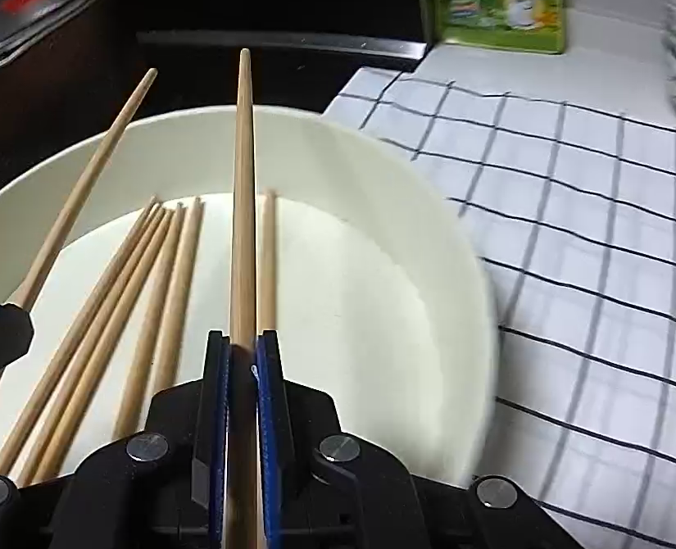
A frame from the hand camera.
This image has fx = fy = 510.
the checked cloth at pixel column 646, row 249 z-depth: 262 millimetres
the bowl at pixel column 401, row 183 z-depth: 219 millimetres
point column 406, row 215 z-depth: 226 millimetres
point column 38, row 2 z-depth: 248 millimetres
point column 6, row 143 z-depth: 279 millimetres
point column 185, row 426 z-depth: 86 millimetres
